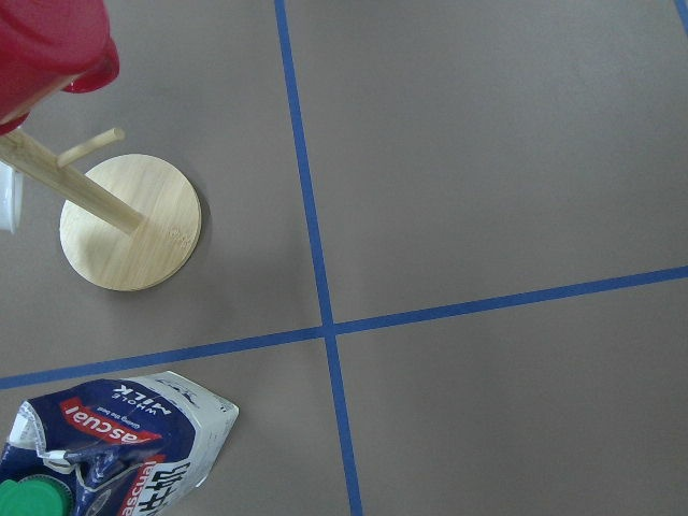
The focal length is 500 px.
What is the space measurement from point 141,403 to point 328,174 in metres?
0.26

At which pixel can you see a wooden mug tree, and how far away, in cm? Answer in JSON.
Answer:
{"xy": [129, 221], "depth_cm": 43.3}

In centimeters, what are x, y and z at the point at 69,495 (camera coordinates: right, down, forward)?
(-13.5, 11.5, 24.4)

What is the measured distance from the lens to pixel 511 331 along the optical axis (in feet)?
1.44

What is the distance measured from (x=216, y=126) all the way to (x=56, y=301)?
0.711 feet

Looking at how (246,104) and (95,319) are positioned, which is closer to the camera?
(95,319)

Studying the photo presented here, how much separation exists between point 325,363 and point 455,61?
1.031 ft

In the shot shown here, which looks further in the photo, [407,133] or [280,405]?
[407,133]

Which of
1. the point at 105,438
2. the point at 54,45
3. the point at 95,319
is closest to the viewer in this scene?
the point at 54,45

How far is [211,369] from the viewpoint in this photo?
0.44 m

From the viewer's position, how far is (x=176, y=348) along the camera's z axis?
17.30 inches

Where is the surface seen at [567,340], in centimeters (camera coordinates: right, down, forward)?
(19.4, 6.9, 43.5)

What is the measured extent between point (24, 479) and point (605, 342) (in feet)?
1.41

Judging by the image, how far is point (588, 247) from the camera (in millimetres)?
450

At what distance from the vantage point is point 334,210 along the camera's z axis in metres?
0.46

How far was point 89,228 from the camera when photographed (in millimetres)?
450

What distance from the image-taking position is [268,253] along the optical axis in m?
0.46

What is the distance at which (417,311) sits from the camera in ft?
1.45
